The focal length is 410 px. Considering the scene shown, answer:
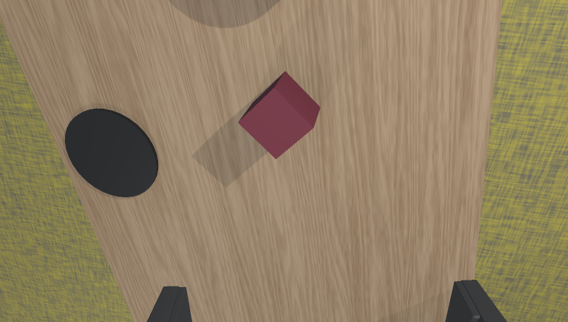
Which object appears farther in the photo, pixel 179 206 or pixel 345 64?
pixel 179 206

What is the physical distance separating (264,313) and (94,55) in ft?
1.039

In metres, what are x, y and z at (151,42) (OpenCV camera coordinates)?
(-0.107, -0.095, 0.327)

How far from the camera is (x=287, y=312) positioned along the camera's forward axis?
0.449m

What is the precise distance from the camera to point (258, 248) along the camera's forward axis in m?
0.412

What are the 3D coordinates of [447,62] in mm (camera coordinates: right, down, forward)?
(117, -70, 289)

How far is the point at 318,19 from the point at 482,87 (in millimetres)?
128

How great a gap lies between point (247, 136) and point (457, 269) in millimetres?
228

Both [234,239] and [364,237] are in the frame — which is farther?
[234,239]

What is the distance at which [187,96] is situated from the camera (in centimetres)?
34.5

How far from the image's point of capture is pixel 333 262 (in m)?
0.401

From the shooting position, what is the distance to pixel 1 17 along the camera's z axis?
1.128ft

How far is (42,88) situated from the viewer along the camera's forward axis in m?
0.370

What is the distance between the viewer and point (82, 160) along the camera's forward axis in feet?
1.302

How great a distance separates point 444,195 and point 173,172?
0.244 meters

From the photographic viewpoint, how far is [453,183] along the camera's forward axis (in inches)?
13.14

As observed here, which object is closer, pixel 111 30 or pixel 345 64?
pixel 345 64
